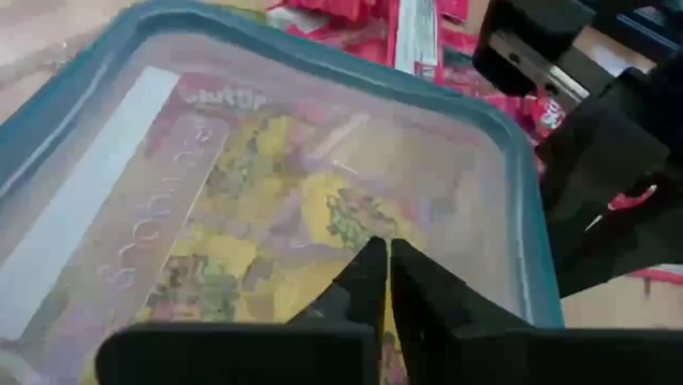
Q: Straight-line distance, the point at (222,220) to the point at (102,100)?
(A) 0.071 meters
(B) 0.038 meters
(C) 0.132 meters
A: (A) 0.071 meters
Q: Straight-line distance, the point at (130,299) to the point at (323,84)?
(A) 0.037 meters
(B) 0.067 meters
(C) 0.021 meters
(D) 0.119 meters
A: (D) 0.119 meters
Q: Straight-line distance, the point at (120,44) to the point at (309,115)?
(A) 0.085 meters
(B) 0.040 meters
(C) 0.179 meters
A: (A) 0.085 meters
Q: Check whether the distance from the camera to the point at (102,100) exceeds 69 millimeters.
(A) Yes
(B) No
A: (A) Yes
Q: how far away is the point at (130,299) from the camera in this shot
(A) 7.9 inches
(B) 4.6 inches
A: (B) 4.6 inches
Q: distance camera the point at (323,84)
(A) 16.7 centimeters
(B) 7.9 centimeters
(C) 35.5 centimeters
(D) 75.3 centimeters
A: (A) 16.7 centimeters
